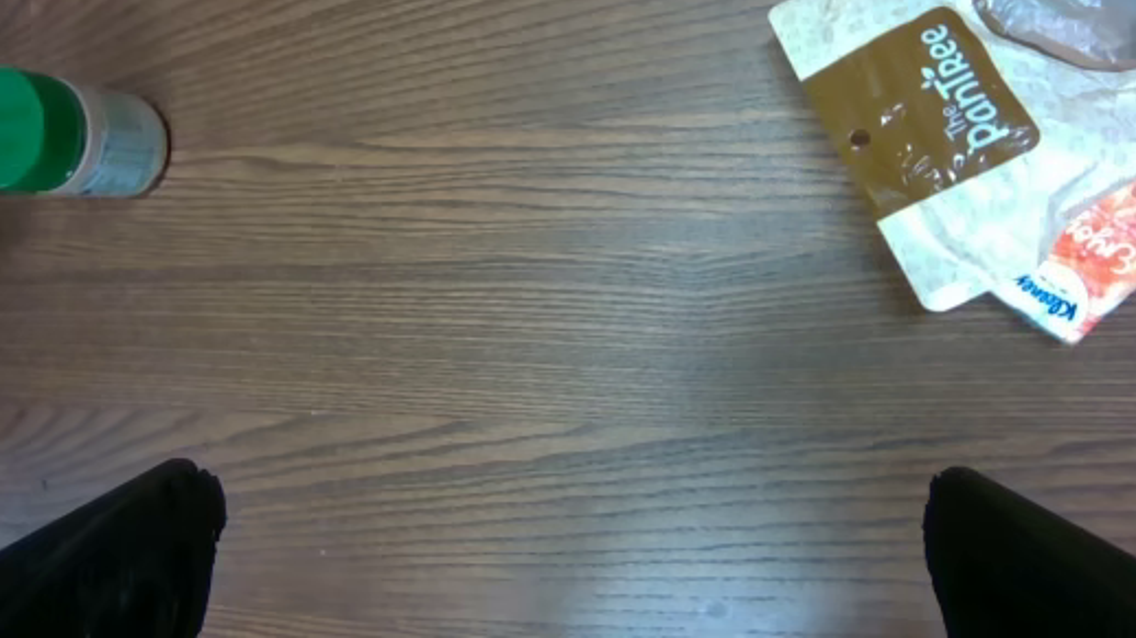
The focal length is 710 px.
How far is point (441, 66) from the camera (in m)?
0.405
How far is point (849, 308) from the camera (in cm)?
35.1
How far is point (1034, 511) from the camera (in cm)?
7.7
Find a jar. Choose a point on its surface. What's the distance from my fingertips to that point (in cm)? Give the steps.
Where the fingertips would meet: at (584, 501), depth ≈ 9.5 cm
Jar: at (49, 134), depth ≈ 37.1 cm
Ahead = object depth − fingertip depth = 37.1 − 9.5 = 27.6 cm
Right of the fingertips ≈ -28.2 cm
Down from the fingertips ≈ -9.0 cm
Straight-line distance = √(ahead² + right² + down²) = √(27.6² + (-28.2)² + (-9.0)²) = 40.5 cm
